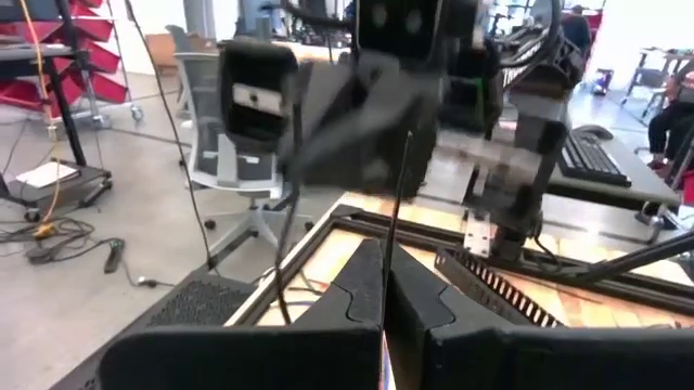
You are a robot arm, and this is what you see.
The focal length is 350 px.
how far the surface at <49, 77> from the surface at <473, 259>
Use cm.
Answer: 283.4 centimeters
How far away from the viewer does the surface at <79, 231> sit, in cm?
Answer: 207.4 centimeters
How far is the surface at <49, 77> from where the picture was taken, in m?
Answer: 2.248 meters
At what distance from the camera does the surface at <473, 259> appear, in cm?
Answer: 67.6 centimeters
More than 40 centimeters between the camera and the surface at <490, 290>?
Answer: yes
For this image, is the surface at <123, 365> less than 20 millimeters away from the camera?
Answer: no
